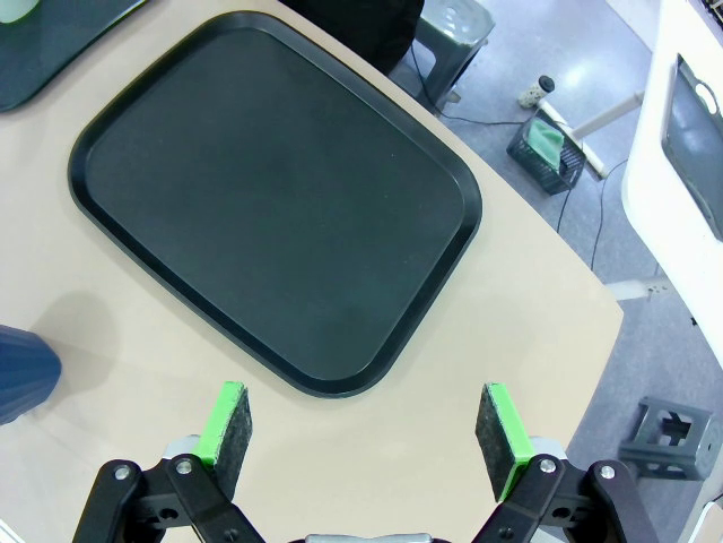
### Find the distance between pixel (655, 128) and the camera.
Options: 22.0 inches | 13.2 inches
22.0 inches

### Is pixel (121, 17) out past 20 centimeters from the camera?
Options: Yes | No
Yes

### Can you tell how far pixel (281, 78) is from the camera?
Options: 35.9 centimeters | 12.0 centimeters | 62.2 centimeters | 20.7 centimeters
35.9 centimeters

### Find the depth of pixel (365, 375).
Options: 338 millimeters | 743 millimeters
338 millimeters

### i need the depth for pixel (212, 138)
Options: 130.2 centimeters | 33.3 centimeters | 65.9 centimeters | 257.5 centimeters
33.3 centimeters

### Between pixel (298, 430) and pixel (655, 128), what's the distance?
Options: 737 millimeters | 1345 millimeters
737 millimeters

